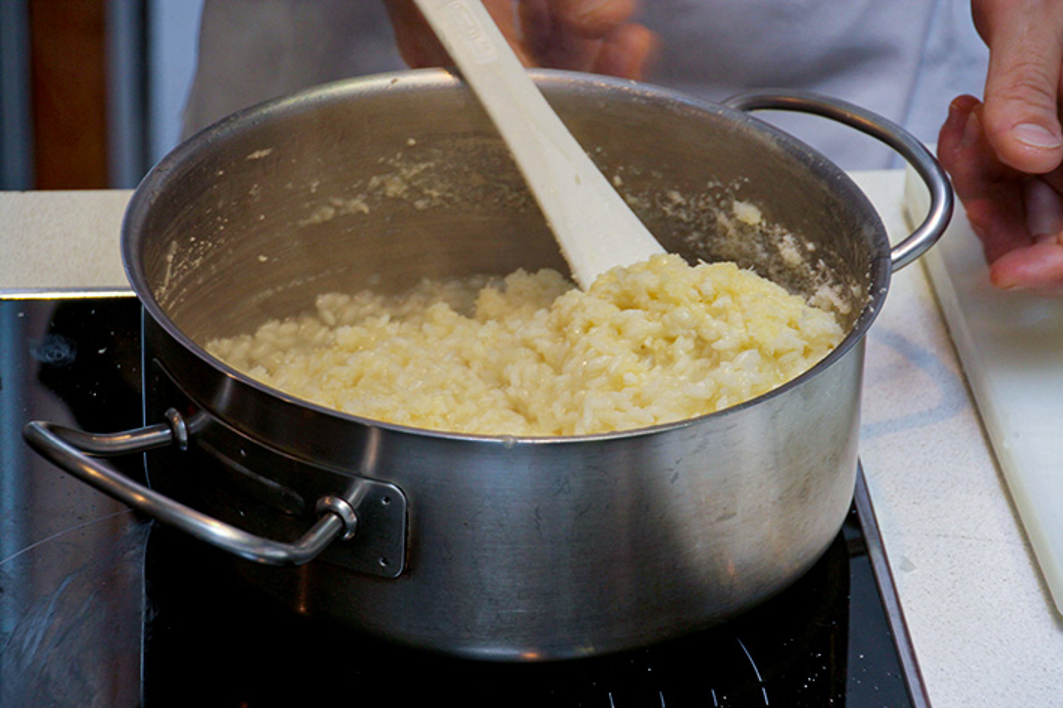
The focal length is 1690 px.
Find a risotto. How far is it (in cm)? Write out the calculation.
Position in the image: (544, 349)
Endpoints: (220, 358), (840, 336)
Apparent size = sqrt((840 - 220)**2 + (358 - 336)**2) = 620 px
Real size ~ 20.6 cm
Depth = focal length * real size / apparent size = 1690 * 20.6 / 620 = 56.2 cm
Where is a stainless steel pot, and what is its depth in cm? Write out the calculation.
Position in the image: (475, 490)
Endpoints: (26, 430), (857, 377)
Apparent size = sqrt((857 - 26)**2 + (430 - 377)**2) = 833 px
Real size ~ 23.8 cm
Depth = focal length * real size / apparent size = 1690 * 23.8 / 833 = 48.3 cm
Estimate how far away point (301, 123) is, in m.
0.599
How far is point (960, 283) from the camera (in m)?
0.642
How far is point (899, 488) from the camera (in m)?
0.572
